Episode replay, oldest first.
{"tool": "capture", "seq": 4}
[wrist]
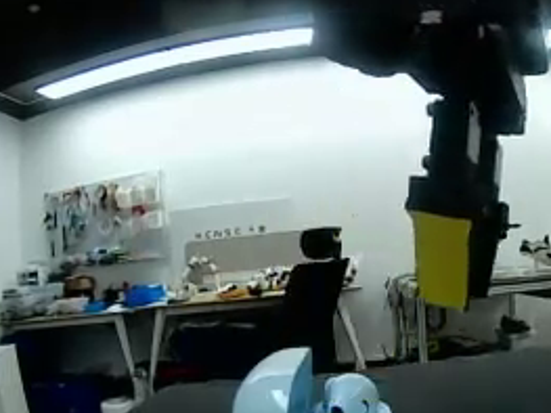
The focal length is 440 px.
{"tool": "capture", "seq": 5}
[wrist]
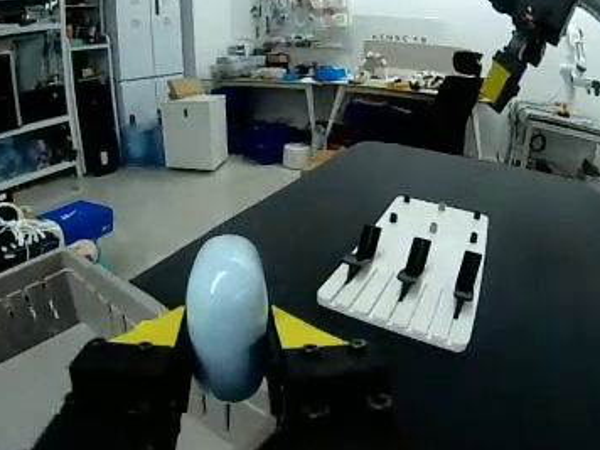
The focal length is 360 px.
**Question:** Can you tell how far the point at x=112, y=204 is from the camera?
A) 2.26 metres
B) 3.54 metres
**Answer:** A)

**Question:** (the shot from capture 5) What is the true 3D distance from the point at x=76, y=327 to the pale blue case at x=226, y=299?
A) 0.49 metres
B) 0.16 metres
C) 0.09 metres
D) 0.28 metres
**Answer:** D)

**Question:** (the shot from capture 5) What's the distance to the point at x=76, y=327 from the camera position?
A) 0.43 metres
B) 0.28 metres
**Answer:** B)

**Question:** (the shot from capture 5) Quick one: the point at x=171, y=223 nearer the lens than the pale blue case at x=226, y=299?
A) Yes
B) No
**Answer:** B)

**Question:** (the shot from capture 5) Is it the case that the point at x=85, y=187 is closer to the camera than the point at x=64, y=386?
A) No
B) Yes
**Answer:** A)

